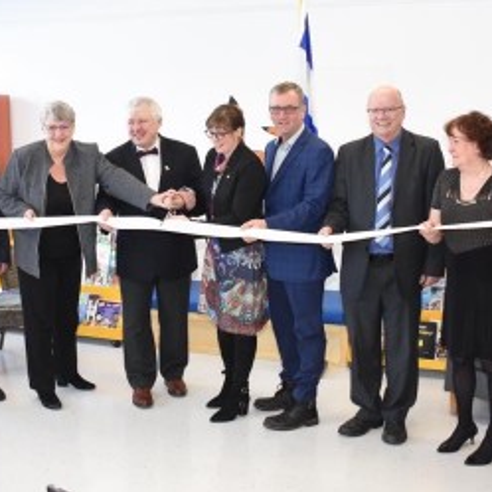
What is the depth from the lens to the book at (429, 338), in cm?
506.2
